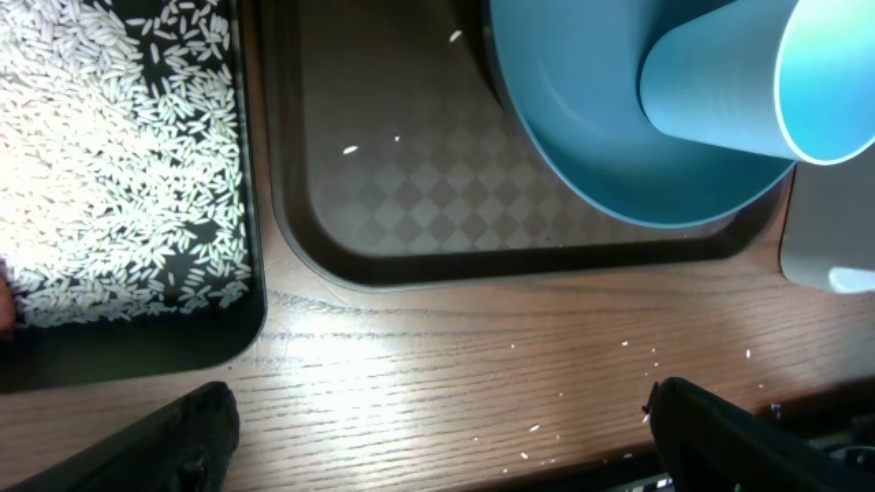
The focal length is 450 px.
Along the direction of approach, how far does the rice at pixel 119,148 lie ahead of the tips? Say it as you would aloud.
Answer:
Four inches.
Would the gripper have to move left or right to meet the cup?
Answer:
Right.
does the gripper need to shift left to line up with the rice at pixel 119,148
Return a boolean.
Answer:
True
